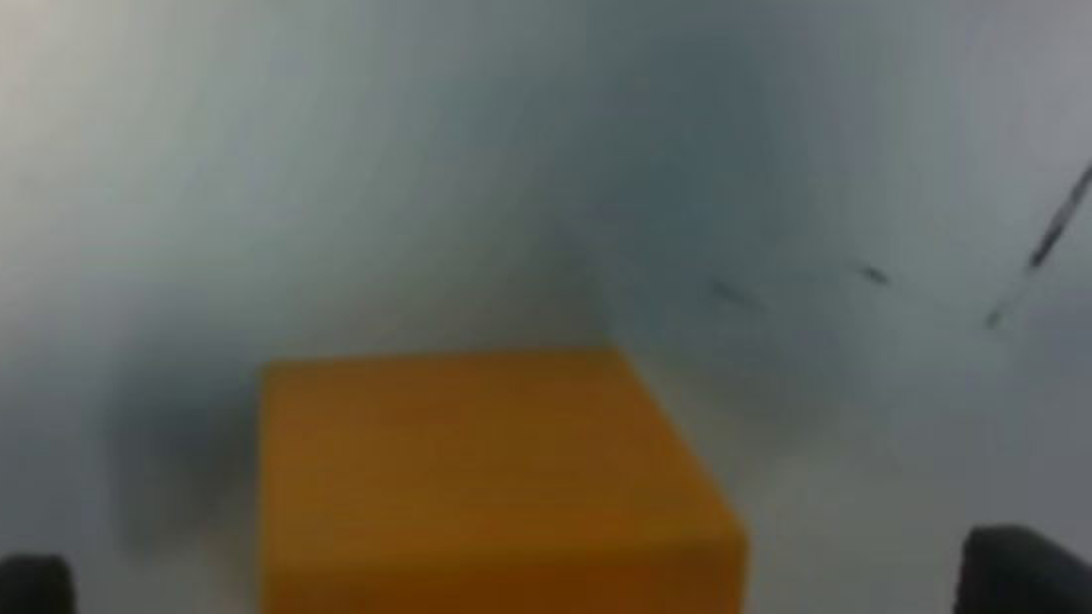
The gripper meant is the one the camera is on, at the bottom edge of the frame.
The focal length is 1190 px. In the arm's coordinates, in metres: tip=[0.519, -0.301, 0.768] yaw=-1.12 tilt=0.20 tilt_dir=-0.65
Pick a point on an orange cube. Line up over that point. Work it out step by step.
Orange cube: pixel (498, 557)
Going straight down, the gripper lands at: (502, 611)
Offset right in the image ≈ -0.005 m
Offset up in the image ≈ 0.019 m
Image right, in the arm's axes = (cos(yaw), sin(yaw)) = (cos(-1.12), sin(-1.12)) = (0.436, -0.900)
Image up, in the arm's axes = (-sin(yaw), cos(yaw)) = (0.900, 0.436)
Move = offset right · image right + offset up · image up = -0.005 · (0.436, -0.900) + 0.019 · (0.900, 0.436) = (0.015, 0.013) m
New position = tip + move = (0.519, -0.301) + (0.015, 0.013) = (0.534, -0.288) m
Length of the move = √(0.015² + 0.013²) = 0.01985 m
Lined up already (within 0.02 m)? 0.01985 < 0.02, so yes
